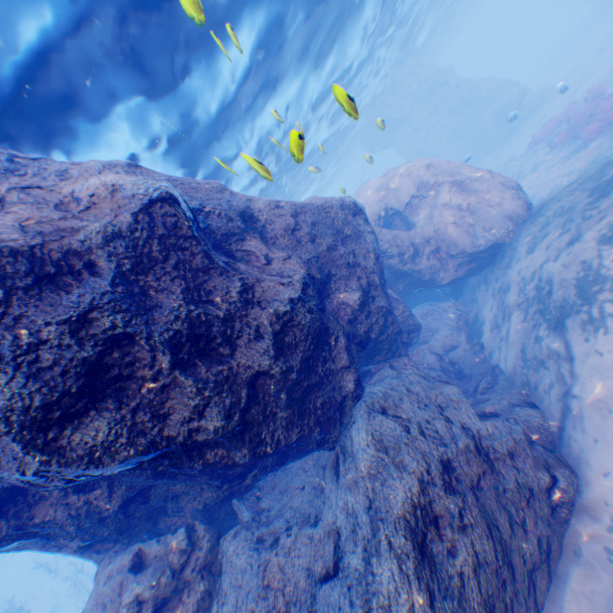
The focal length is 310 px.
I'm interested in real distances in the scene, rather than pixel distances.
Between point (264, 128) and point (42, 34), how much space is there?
1147 centimetres

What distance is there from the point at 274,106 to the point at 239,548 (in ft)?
56.6

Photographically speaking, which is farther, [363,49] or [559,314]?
[363,49]

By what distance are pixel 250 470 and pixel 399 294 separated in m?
8.75

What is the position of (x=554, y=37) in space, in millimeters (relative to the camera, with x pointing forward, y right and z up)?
(51906, 41931, 45499)

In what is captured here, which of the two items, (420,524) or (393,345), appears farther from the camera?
(393,345)

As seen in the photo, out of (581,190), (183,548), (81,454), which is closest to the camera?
(81,454)

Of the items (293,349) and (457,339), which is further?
(457,339)

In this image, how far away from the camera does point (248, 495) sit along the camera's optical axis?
6.23 meters

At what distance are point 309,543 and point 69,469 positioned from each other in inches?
134

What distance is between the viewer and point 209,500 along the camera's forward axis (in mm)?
5801

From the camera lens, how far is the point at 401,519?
4.14 metres

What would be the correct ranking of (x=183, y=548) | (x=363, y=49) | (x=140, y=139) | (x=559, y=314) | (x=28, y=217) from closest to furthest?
(x=28, y=217), (x=183, y=548), (x=559, y=314), (x=140, y=139), (x=363, y=49)

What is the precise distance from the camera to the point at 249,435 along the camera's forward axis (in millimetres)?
4508

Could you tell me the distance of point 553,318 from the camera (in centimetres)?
682

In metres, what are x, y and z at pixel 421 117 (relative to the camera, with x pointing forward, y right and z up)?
(33.12, 12.47, 20.44)

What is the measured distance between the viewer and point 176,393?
3.83 meters

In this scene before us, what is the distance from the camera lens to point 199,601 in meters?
4.88

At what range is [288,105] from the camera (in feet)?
54.2

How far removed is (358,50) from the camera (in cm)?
1931

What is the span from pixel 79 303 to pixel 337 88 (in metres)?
3.99

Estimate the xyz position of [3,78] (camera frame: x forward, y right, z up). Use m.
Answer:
(5.69, -5.63, 4.24)

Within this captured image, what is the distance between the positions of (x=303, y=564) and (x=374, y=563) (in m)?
1.19
